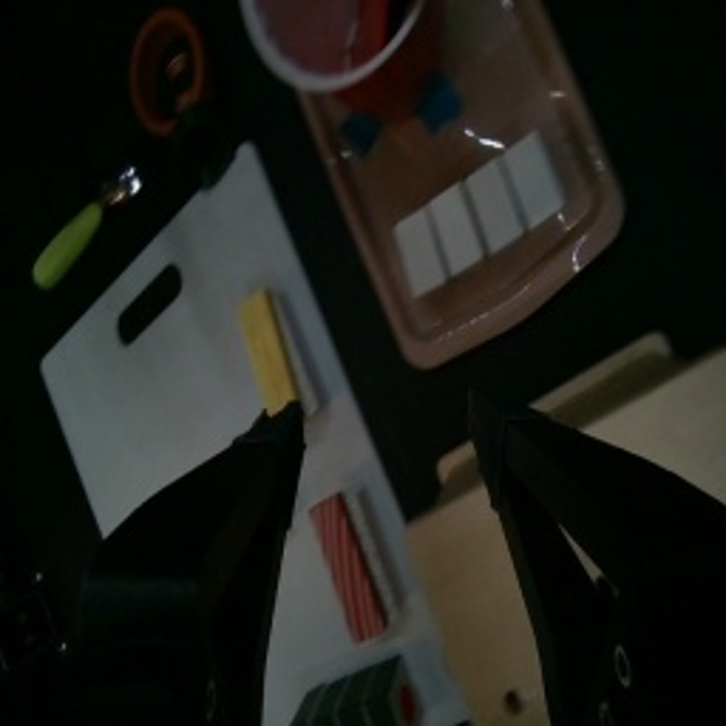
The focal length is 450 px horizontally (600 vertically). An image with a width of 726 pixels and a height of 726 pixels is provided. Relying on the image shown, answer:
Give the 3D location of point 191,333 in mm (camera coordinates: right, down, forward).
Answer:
(-144, -17, 368)

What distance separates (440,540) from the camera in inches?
8.07

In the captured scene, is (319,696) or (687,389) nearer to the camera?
(687,389)

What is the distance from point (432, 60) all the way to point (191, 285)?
22.7 centimetres

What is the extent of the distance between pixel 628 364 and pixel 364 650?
0.238 meters

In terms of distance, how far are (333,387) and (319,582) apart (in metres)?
0.116

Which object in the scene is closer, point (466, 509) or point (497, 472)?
point (497, 472)

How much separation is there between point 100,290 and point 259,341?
190 millimetres

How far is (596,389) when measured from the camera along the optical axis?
26.1 centimetres

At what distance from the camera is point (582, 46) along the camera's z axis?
0.869 feet

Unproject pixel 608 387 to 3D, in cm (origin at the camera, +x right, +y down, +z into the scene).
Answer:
(14.0, 1.1, 25.5)

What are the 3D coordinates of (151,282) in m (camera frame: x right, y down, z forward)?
(-0.182, -0.050, 0.378)

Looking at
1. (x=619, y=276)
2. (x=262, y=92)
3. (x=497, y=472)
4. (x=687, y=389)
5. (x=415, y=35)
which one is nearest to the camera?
(x=497, y=472)

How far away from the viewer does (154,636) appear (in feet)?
0.230

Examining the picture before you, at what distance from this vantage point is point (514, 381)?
29.0cm

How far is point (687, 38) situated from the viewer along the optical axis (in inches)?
9.78

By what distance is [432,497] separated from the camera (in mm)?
312

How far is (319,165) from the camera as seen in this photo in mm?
323

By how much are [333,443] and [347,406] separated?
0.080ft

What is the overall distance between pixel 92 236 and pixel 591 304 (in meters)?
0.407

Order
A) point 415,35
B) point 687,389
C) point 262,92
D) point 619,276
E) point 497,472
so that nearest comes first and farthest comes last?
1. point 497,472
2. point 687,389
3. point 415,35
4. point 619,276
5. point 262,92

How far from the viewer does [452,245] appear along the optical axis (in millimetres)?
264

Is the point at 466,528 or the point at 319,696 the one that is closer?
the point at 466,528
